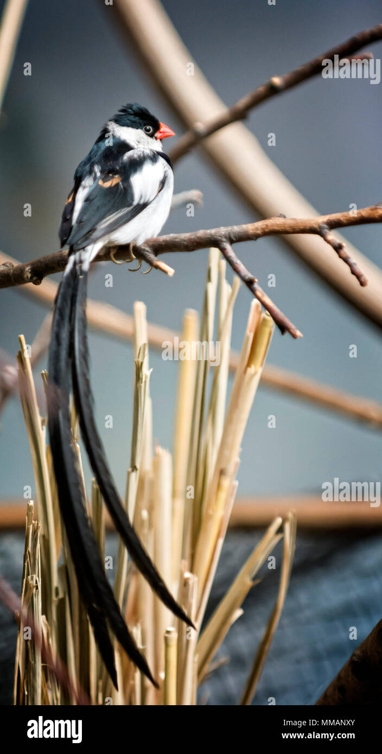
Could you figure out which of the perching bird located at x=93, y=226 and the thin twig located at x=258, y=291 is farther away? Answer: The perching bird
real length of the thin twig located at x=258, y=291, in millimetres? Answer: 58 millimetres
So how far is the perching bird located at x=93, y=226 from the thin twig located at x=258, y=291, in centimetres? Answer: 11.4 centimetres
